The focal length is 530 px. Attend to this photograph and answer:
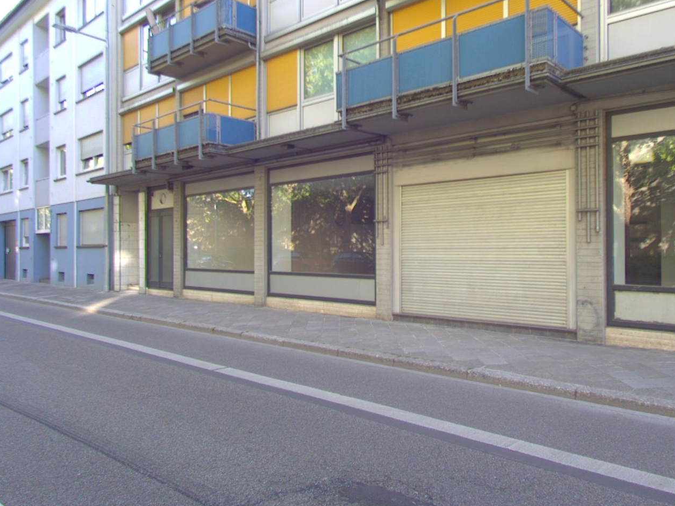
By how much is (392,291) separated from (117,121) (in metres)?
13.2

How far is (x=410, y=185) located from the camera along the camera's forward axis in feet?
33.3

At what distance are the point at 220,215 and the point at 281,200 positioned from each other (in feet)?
13.5

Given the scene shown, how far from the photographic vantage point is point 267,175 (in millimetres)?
13255

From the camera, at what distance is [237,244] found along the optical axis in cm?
1743

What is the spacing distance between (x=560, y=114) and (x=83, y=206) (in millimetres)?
18631

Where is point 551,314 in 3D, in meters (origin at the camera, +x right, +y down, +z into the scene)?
(3.38, 0.94, 8.27)

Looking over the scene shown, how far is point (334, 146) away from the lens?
11.5 metres

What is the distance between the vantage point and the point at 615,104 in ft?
24.6

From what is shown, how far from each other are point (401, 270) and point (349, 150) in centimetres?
272

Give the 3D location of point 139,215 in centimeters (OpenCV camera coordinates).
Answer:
(-642, -119, 1776)

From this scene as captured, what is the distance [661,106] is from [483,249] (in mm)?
3373

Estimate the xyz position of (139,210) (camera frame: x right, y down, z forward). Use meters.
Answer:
(-6.41, -1.36, 17.73)

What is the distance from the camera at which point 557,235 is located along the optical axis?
816 centimetres

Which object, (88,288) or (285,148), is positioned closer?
(285,148)

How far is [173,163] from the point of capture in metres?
13.6

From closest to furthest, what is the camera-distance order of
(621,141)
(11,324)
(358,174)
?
(621,141) < (358,174) < (11,324)

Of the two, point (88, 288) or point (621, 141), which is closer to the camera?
point (621, 141)

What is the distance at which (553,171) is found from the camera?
8.18 meters

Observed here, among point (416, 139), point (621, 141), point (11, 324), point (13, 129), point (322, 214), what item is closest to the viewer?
point (621, 141)

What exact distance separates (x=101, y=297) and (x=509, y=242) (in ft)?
46.6

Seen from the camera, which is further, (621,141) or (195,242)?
(195,242)

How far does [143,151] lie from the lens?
14.6m
